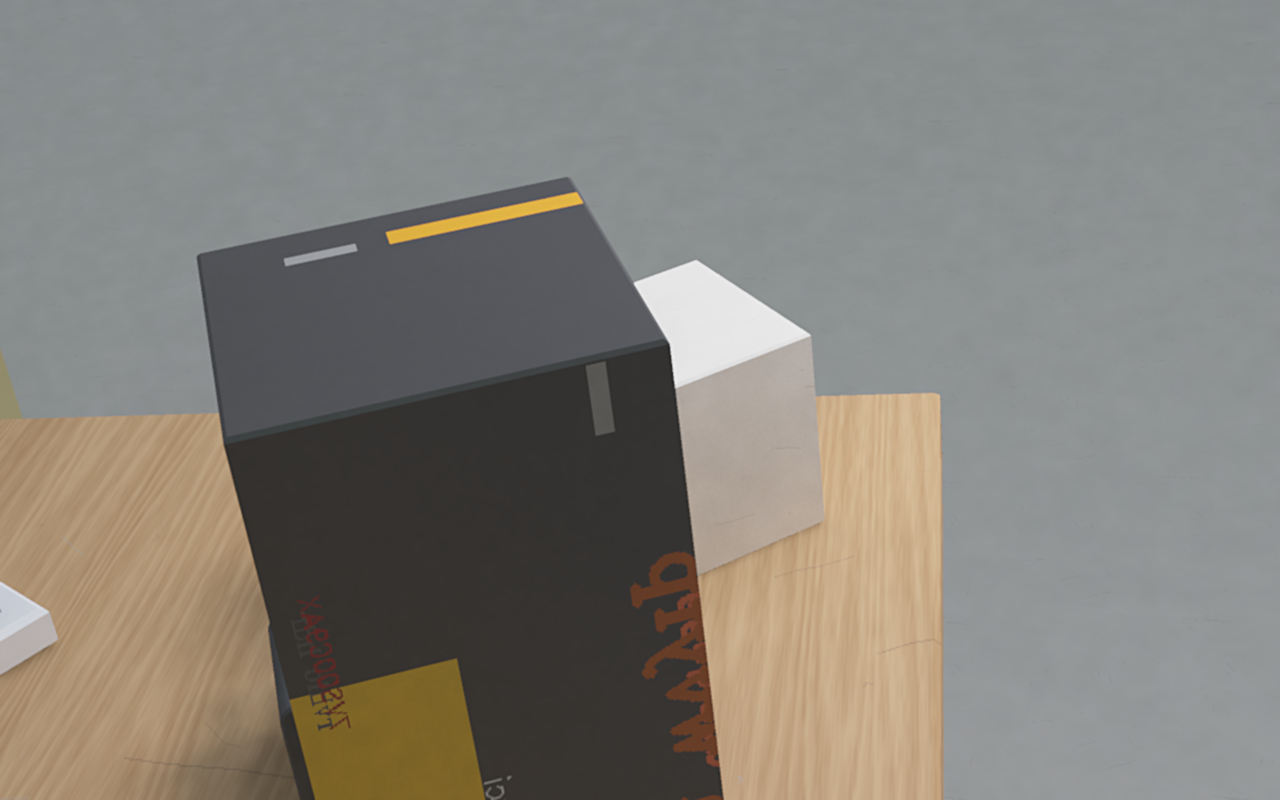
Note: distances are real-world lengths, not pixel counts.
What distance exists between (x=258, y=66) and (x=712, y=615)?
327.3 cm

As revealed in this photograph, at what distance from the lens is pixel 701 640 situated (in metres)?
0.345

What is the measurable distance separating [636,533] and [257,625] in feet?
0.862

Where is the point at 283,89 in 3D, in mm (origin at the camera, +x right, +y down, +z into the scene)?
(-651, -567, 3535)

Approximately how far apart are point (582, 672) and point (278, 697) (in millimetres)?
160

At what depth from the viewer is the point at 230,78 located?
361.7cm

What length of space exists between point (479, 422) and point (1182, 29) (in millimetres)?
3199

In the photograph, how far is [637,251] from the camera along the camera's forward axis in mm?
2797

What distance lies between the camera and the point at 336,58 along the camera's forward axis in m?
3.647

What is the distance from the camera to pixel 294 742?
18.70 inches

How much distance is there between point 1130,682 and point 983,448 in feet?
1.461

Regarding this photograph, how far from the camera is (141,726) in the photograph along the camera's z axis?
0.530 meters

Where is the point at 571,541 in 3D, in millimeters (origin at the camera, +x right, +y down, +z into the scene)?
(-12, 24, 328)

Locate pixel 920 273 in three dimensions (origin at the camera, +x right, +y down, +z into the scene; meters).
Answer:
(0.383, -0.173, 2.641)

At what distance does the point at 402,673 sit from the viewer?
33.2cm

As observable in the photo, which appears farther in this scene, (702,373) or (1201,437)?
(1201,437)

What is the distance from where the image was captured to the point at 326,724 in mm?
333

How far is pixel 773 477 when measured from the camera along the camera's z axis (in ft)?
1.836

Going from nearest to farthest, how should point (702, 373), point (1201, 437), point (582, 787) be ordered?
point (582, 787)
point (702, 373)
point (1201, 437)

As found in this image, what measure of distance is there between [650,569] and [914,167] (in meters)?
2.665

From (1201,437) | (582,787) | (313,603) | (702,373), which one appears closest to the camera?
(313,603)

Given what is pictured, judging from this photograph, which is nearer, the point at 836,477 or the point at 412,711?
the point at 412,711

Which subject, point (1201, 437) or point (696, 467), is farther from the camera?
point (1201, 437)
